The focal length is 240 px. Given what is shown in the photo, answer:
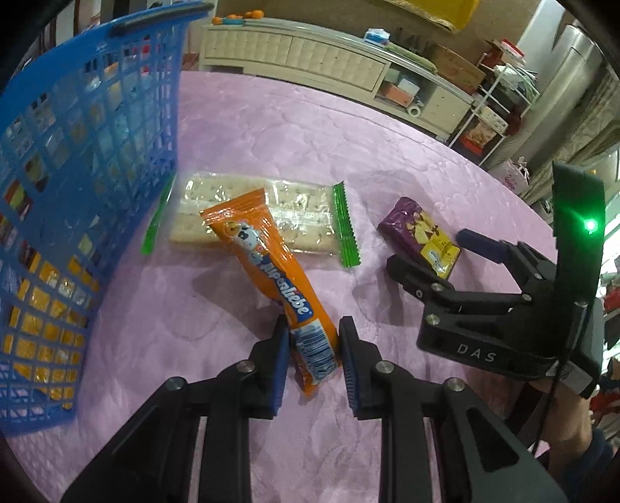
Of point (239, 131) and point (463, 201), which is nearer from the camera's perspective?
point (239, 131)

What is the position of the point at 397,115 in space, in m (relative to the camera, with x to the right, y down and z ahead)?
(0.512, -0.876, 1.188)

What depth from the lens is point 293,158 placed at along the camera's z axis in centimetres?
17.3

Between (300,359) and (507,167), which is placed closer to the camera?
(300,359)

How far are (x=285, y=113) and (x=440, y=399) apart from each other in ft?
0.80

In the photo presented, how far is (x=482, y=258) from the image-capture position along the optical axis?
0.19 meters

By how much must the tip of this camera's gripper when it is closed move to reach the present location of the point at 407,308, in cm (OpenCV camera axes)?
(6.0, -0.4, 1.1)

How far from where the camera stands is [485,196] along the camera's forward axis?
253 millimetres

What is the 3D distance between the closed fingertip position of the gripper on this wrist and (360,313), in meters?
0.03

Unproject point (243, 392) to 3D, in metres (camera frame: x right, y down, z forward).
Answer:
(-0.022, 0.042, 0.065)

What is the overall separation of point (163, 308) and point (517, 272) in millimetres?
221

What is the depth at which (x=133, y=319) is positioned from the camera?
9.3 cm

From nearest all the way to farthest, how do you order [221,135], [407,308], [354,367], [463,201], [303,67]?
[354,367] → [407,308] → [221,135] → [463,201] → [303,67]

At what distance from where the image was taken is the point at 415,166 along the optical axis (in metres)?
0.22

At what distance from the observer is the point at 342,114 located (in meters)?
0.23

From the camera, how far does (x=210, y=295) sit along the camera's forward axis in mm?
113

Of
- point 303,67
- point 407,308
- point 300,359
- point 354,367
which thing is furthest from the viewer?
point 303,67

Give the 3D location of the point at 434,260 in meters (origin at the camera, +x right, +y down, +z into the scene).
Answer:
(0.082, 0.001, 0.146)

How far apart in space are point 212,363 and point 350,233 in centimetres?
10.9

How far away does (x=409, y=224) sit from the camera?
0.16 metres

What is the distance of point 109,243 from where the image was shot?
99mm

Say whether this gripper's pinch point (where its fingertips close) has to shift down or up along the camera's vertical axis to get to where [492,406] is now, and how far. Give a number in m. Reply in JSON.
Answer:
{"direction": "down", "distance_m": 0.087}

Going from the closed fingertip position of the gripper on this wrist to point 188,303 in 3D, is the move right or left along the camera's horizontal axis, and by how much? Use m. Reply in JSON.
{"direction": "left", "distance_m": 0.062}

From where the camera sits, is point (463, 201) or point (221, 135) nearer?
point (221, 135)

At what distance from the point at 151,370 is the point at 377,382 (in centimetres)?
10.2

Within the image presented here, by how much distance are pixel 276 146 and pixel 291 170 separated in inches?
1.20

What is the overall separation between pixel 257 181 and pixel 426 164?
19.5cm
